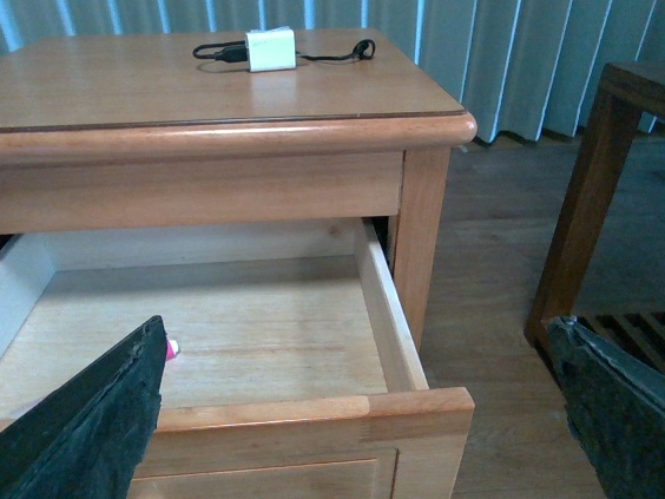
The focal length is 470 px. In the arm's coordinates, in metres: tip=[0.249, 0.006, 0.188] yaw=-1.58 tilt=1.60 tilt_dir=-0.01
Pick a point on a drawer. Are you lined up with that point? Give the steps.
Drawer: at (382, 323)
Spot straight below the gripper: below the picture
Offset right in the picture ≈ 0.042 m
Offset up in the picture ≈ 0.224 m
Picture right, in the arm's axes = (cos(yaw), sin(yaw)) = (cos(-1.58), sin(-1.58)) = (-0.009, -1.000)
Picture up, in the arm's axes = (-sin(yaw), cos(yaw)) = (1.000, -0.009)
Move = offset right · picture right + offset up · picture up = 0.042 · (-0.009, -1.000) + 0.224 · (1.000, -0.009) = (0.224, -0.044) m
Target = tip + move = (0.249, 0.006) + (0.224, -0.044) = (0.473, -0.038) m
Distance to move = √(0.224² + (-0.044)²) = 0.228 m
Lined up (within 0.02 m)? 0.228 ≥ 0.02, so no
